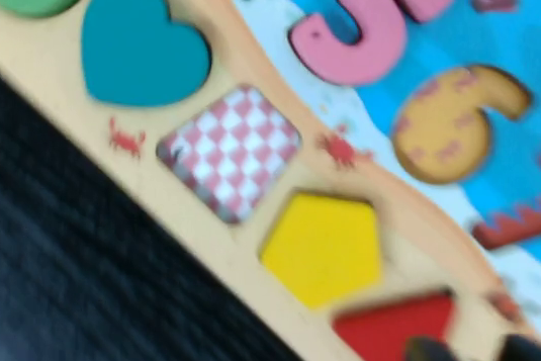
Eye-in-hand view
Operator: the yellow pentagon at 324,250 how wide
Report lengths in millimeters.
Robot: Just about 36 mm.
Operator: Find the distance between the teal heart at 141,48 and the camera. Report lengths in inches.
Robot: The camera is 6.9 in from the teal heart at 141,48.
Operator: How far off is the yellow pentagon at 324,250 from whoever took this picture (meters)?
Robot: 0.187 m or so.
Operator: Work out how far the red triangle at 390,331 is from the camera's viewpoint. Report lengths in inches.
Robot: Close to 7.5 in.
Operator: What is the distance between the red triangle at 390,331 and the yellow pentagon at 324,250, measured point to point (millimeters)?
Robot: Straight line: 34 mm.
